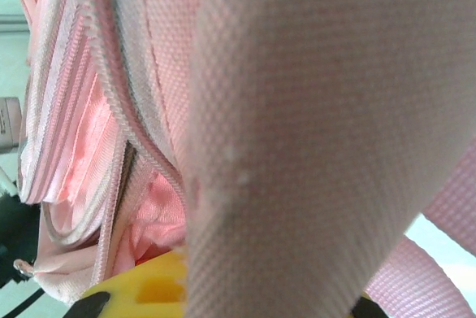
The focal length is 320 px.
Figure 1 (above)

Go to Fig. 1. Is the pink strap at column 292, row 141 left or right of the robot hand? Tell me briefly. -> Hmm, right.
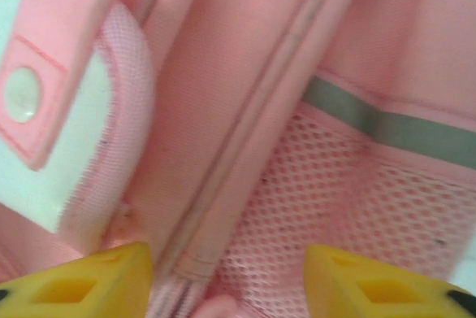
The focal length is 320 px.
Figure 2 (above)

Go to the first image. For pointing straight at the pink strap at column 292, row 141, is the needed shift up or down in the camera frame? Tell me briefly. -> Up from the camera's view.
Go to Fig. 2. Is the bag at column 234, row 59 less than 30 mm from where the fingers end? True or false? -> False
